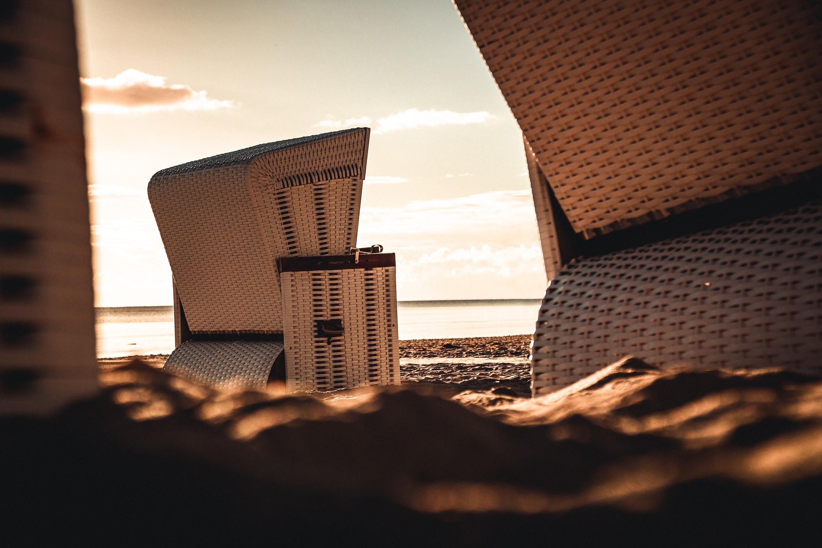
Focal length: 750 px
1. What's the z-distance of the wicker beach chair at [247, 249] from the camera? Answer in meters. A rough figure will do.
4.4 meters
